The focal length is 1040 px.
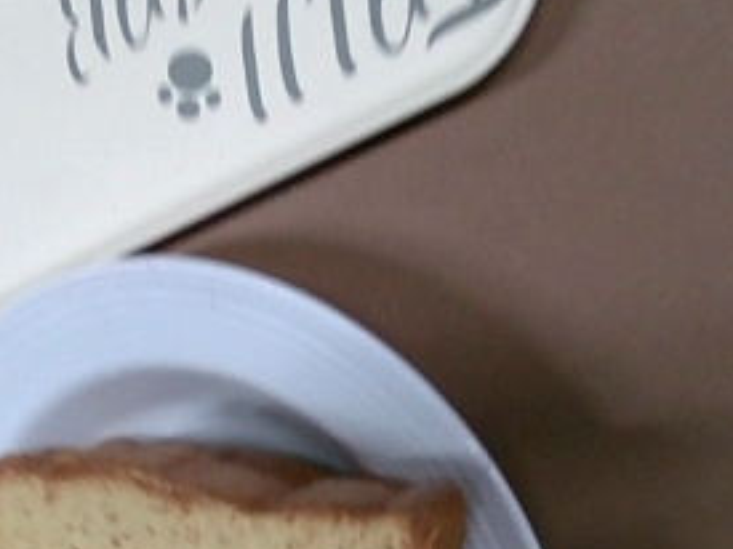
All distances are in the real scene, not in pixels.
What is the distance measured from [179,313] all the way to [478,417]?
0.084m

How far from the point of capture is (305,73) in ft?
0.913

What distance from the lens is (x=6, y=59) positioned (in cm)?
31.9

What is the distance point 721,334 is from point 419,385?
71mm

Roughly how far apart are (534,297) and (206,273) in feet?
0.273

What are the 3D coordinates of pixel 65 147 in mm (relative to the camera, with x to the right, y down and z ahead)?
(-93, -39, 314)

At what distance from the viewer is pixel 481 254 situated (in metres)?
0.268

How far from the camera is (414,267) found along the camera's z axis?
27.6cm

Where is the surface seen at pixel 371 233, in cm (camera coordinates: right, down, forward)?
(0.1, -1.1, 27.9)

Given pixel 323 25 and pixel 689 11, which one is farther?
pixel 323 25

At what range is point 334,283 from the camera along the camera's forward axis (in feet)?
0.937

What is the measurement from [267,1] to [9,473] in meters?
0.142

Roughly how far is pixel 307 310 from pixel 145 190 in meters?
0.080

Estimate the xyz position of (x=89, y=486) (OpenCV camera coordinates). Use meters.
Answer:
(-0.067, 0.051, 0.242)

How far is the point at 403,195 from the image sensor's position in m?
0.275

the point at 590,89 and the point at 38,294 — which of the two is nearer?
the point at 590,89

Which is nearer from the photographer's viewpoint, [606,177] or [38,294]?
[606,177]

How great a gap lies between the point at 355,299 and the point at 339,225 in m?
0.021

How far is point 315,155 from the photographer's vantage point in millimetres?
275

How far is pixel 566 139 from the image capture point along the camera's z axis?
256mm

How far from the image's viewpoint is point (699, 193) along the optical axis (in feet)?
0.806
